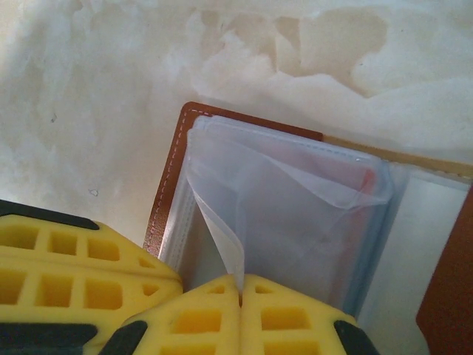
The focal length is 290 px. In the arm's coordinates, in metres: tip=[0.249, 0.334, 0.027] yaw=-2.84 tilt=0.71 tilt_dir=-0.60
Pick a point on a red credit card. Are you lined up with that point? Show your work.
Red credit card: pixel (366, 183)
Spot straight below the gripper: (259, 279)
Gap right in the image ≈ 0.038 m
Gap up in the image ≈ 0.034 m
Image right, in the arm's axes = (cos(yaw), sin(yaw)) = (cos(-2.84), sin(-2.84)) = (-0.955, -0.297)
Image up, in the arm's axes = (-sin(yaw), cos(yaw)) = (0.297, -0.955)
Move = gap right × image right + gap up × image up = 0.038 × (-0.955, -0.297) + 0.034 × (0.297, -0.955) = (-0.026, -0.044) m
New position = tip + move = (0.249, 0.334) + (-0.026, -0.044) = (0.223, 0.290) m
Distance to move = √((-0.026)² + (-0.044)²) = 0.051 m
Lined up (within 0.02 m)? 0.051 ≥ 0.02, so no
